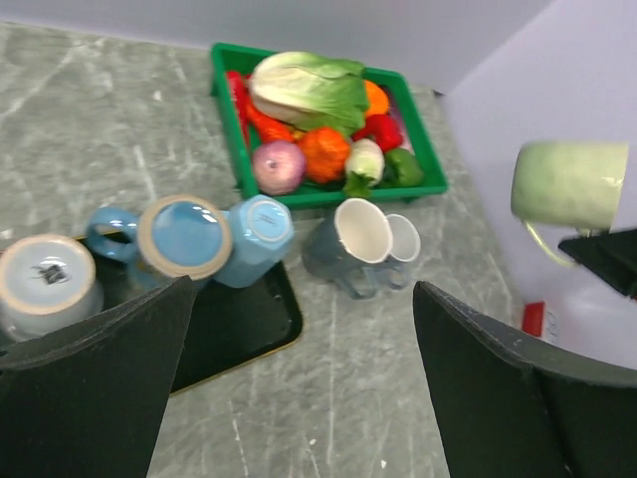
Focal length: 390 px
> To bring the grey-white cup @ x=45, y=285 toward the pale green cabbage, should the gripper drag it leftward in the image?
No.
> A gripper sweeps horizontally across the image from the left edge to the right edge. Which does it pass first, the pale green cabbage or the blue cup @ x=184, y=237?
The blue cup.
> Taking x as the pixel column, increasing rightward, which object would argmin over x return: the blue cup @ x=184, y=237 or the grey-white cup @ x=45, y=285?
The grey-white cup.
> When laying out callouts, which side of the light blue tumbler, right or left, is farther from the gripper?
Left.
> A time-of-flight sensor at the camera times light round trips. Which gives the shorter round trip: the grey-white cup @ x=45, y=285 or the purple onion?
The grey-white cup.
